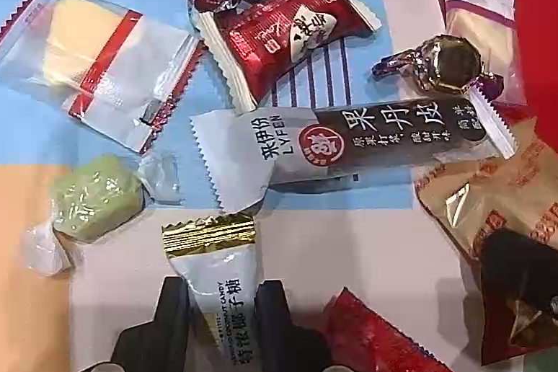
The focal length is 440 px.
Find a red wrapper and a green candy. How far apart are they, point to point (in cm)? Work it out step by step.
Red wrapper: at (365, 343), depth ≈ 11.5 cm
Green candy: at (96, 196), depth ≈ 12.1 cm
Gap in the image plane ≈ 8.6 cm
Depth gap = 12.1 - 11.5 = 0.6 cm
Distance = √(gap in the image plane² + depth gap²) = √(8.6² + 0.6²) = 8.6 cm
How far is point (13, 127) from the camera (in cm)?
13.0
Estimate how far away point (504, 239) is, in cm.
11.8
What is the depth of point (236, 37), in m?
0.129
